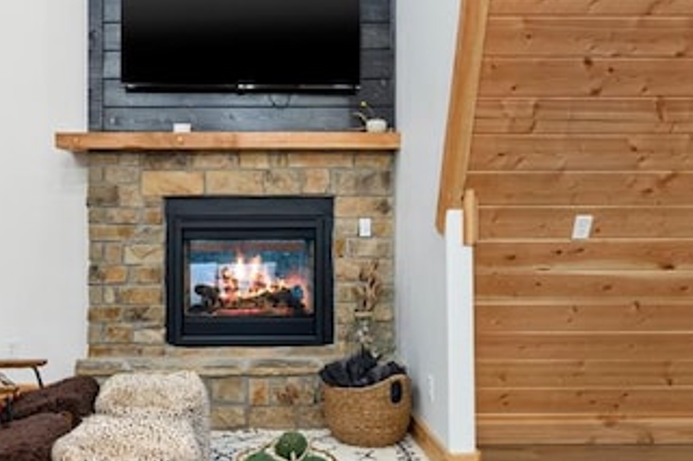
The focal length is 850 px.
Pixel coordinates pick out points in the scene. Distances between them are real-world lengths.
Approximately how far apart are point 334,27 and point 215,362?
6.68ft

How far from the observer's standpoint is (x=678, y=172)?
3693mm

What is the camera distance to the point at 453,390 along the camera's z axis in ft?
12.7

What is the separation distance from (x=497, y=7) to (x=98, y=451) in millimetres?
2066

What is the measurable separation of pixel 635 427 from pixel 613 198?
1391mm

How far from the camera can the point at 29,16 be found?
490 centimetres

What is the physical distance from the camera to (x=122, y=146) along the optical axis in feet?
15.2

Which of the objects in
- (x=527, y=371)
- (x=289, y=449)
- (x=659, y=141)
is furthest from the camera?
(x=527, y=371)

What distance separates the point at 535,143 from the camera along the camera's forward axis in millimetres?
3531

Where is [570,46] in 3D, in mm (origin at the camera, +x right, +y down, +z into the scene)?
(805, -672, 3235)

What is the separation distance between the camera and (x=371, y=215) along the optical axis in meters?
4.99

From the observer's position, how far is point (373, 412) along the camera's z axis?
4.32 metres

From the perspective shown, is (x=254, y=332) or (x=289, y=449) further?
(x=254, y=332)

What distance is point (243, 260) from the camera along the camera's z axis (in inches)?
196

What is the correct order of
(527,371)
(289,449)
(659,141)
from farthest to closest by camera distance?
(527,371)
(659,141)
(289,449)

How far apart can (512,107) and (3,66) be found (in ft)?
10.2

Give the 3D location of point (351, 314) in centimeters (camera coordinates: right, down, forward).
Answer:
(2, 49, 497)

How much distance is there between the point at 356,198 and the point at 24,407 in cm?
224

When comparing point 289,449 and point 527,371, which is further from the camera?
point 527,371

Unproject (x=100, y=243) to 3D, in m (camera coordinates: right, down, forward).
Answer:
(-1.41, 0.08, 4.77)

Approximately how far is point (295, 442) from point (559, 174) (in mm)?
1870

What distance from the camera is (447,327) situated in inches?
152

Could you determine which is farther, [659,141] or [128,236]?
[128,236]
